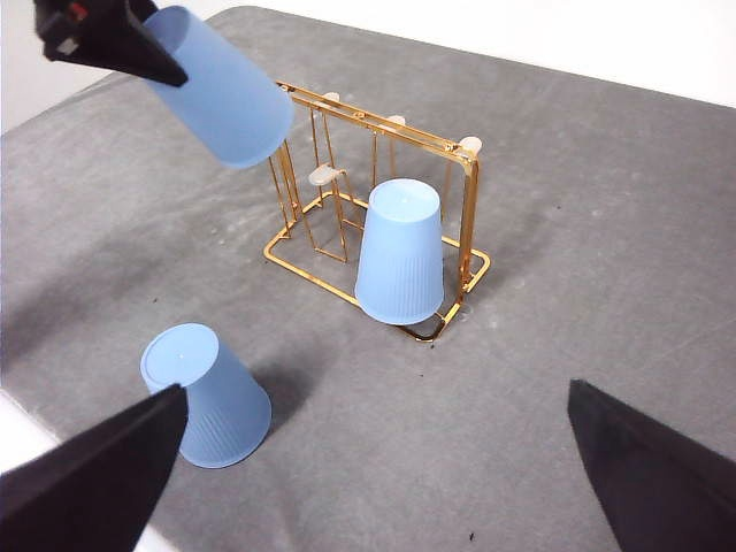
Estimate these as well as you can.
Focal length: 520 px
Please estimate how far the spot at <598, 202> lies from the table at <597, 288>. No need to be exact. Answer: 13cm.
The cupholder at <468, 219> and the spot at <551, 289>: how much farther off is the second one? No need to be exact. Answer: 7cm.
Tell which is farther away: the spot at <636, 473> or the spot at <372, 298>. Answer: The spot at <372, 298>.
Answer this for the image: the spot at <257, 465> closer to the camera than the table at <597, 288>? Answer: Yes.
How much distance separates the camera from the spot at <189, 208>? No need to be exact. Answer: 65cm.
